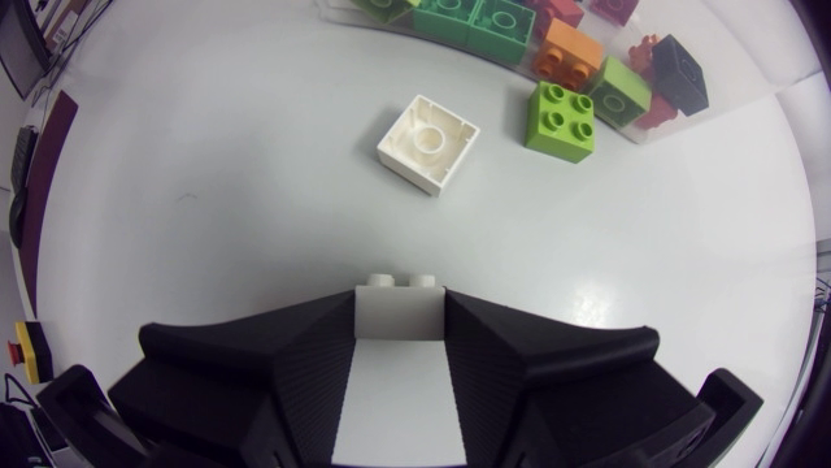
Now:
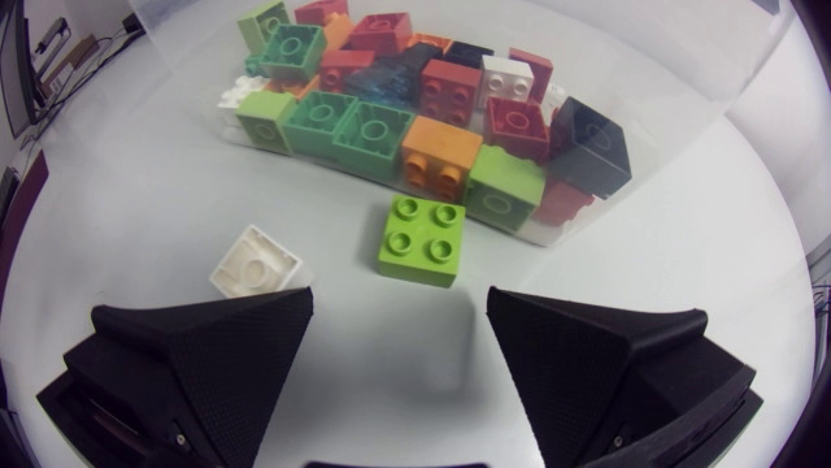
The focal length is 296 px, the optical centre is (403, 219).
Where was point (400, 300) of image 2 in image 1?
[542, 169]
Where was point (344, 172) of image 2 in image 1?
[476, 56]
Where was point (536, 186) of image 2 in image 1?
[646, 95]
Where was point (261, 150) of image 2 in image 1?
[376, 29]
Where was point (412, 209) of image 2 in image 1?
[559, 94]
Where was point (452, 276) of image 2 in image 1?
[589, 152]
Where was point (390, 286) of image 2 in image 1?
[533, 157]
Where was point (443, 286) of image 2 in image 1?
[572, 162]
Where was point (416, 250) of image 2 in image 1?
[565, 128]
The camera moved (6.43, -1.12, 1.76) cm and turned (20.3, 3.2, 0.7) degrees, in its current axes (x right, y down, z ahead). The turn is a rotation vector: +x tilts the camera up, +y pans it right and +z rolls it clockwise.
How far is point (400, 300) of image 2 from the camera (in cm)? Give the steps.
Match in image 1: (542, 169)
Lens distortion: too large to triangulate
Depth by eye ≈ 12.4 cm
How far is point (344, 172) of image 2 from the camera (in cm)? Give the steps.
Match in image 1: (476, 56)
Lens distortion: too large to triangulate
Depth by eye ≈ 15.7 cm
